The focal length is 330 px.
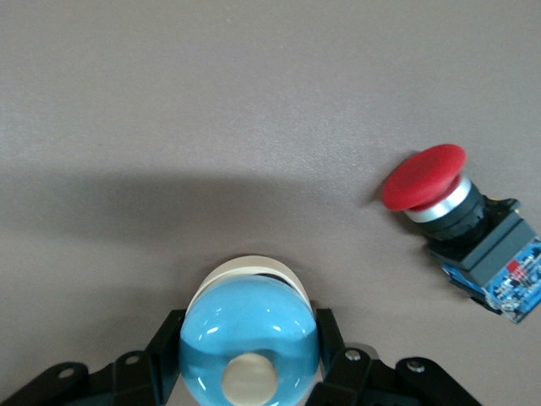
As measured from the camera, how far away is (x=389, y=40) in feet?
0.49

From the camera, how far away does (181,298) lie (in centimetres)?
15.6

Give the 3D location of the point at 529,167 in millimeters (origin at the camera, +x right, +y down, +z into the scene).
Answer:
(127, -18, 160)

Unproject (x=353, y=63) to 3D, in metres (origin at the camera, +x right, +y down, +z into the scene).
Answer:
(0.038, -0.066, 0.151)

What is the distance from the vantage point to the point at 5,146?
0.477 ft

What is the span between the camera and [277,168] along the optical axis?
0.15 m

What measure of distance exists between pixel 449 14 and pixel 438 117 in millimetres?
48

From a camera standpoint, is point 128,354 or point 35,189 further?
point 35,189

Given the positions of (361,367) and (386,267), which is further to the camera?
(386,267)

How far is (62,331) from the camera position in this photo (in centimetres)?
15.3

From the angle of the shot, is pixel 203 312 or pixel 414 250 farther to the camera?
pixel 414 250

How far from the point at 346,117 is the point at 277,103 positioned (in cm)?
3.3

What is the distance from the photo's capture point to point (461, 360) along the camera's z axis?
0.546ft

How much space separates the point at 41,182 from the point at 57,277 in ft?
0.15

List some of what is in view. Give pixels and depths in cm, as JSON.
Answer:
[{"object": "blue bell", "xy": [248, 350], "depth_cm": 11.7}, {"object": "red push button", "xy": [461, 225], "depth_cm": 13.0}]

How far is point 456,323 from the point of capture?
0.16 meters

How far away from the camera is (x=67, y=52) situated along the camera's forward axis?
14.4 centimetres

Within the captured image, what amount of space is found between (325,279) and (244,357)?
0.06 meters
